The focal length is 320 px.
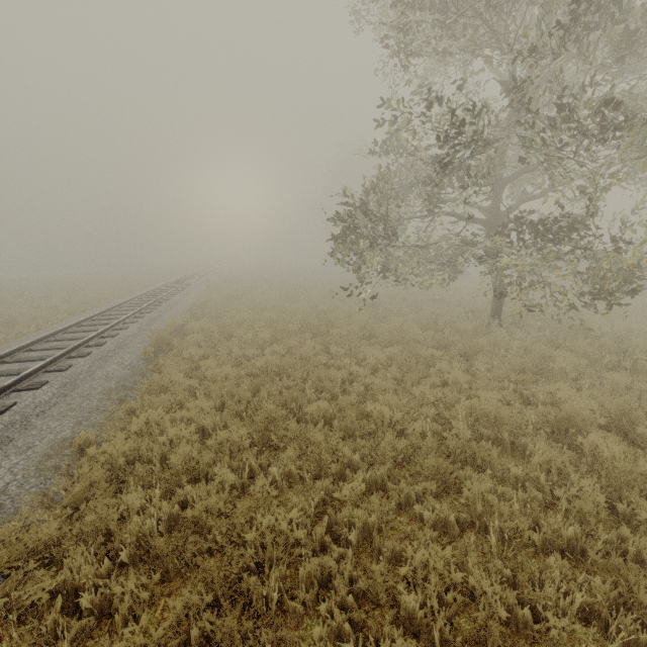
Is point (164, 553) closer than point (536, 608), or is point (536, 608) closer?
point (536, 608)

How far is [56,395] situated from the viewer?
6742 millimetres

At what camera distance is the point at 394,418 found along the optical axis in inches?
229

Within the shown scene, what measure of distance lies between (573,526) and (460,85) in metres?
7.64

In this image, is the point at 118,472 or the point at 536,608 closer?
the point at 536,608

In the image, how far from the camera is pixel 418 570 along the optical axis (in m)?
3.23

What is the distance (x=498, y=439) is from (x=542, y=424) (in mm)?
1104

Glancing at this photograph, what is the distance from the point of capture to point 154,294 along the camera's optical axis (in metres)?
21.1

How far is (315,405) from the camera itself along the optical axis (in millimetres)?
6348

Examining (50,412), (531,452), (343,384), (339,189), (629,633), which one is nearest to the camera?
(629,633)

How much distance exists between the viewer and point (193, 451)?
489cm

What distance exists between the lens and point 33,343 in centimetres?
991

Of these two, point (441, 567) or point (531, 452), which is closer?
point (441, 567)

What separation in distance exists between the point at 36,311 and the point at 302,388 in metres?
16.8

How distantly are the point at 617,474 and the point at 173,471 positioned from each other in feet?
19.6

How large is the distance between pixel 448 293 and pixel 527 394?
48.5ft

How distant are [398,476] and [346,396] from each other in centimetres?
232

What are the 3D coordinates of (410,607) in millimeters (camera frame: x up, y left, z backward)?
(-2642, -815, -3014)

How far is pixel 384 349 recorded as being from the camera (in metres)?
10.2

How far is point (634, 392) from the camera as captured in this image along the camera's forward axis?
735cm

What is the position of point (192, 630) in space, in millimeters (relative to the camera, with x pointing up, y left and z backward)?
(-2882, 1230, -3039)

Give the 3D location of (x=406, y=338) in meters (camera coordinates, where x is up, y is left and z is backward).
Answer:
(-0.50, -2.85, -11.04)

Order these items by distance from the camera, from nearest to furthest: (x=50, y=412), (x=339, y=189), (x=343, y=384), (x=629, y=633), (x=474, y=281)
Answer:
(x=629, y=633) → (x=50, y=412) → (x=343, y=384) → (x=474, y=281) → (x=339, y=189)
